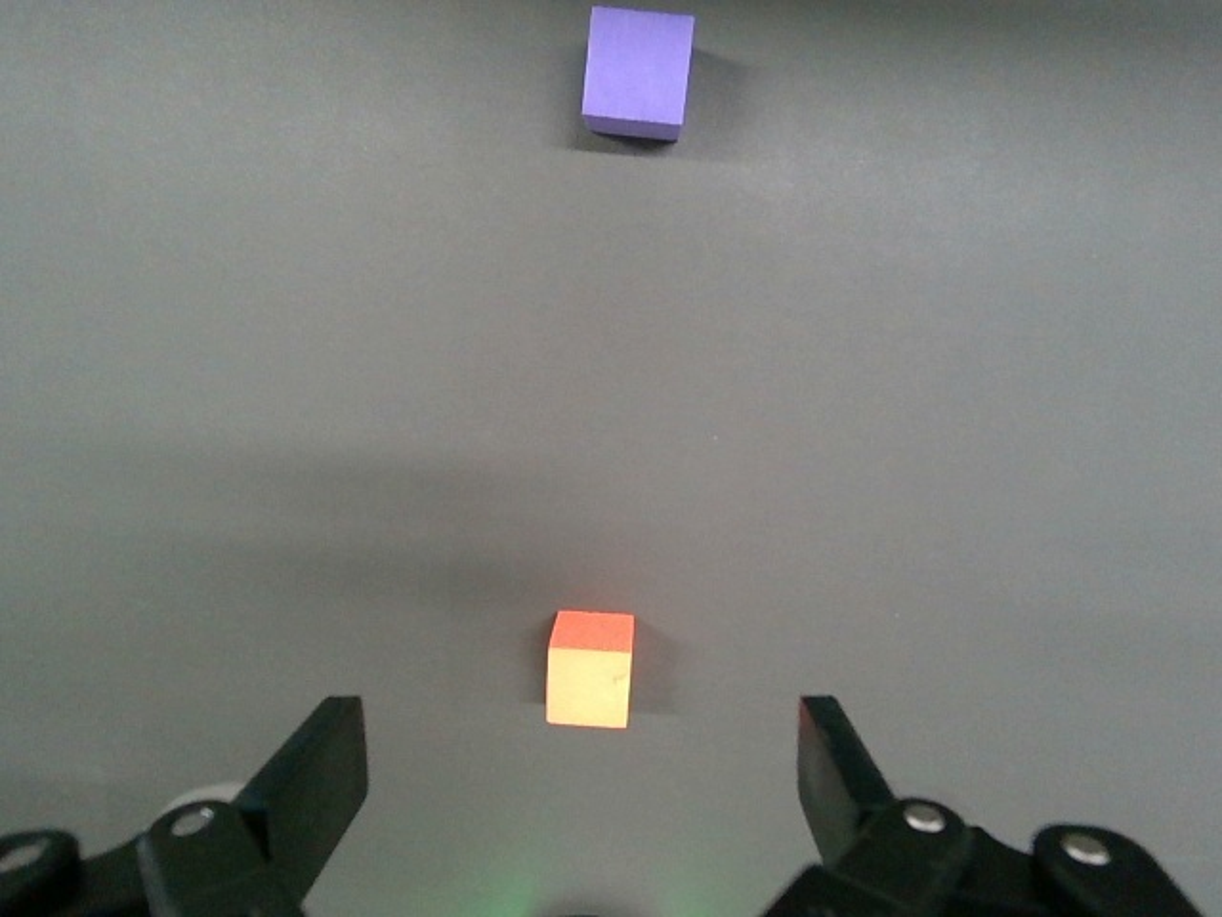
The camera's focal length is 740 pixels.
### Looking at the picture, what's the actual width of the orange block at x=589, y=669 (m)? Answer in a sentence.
The orange block at x=589, y=669 has a width of 0.061 m.

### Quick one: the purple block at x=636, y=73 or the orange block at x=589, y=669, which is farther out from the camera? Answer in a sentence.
Of the orange block at x=589, y=669 and the purple block at x=636, y=73, the more distant from the viewpoint is the orange block.

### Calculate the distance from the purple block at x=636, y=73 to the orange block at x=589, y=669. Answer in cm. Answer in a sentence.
A string stretched from the purple block at x=636, y=73 to the orange block at x=589, y=669 would measure 39.8 cm.

